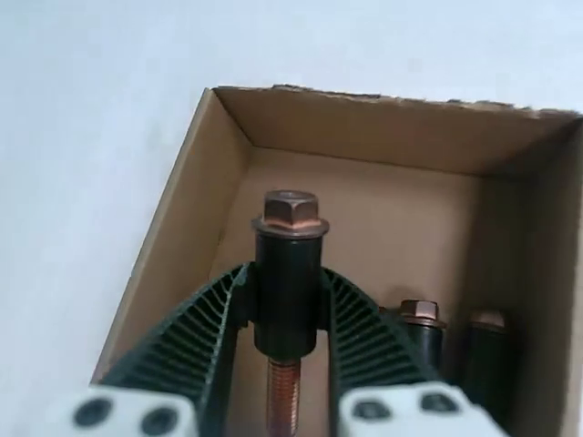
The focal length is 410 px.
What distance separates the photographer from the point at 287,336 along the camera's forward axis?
12.8 centimetres

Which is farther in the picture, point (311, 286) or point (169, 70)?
point (169, 70)

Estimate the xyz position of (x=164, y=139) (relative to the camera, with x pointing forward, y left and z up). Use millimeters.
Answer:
(258, 85, 50)

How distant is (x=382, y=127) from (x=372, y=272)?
6.8 cm

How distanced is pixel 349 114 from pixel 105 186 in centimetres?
16.4

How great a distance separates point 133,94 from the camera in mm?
279

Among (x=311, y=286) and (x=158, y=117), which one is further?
(x=158, y=117)

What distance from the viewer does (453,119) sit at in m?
0.17

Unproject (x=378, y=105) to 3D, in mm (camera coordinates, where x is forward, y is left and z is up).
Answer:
(171, -33, 47)

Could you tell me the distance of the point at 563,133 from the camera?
6.12 inches

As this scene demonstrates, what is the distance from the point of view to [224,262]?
0.704ft

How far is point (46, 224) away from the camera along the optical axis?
0.26m

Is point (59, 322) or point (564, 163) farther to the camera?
point (59, 322)

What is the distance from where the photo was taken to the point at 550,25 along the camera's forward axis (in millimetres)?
223

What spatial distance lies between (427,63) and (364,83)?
0.118ft

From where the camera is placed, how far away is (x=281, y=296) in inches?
4.89

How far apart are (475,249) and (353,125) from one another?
0.08 meters
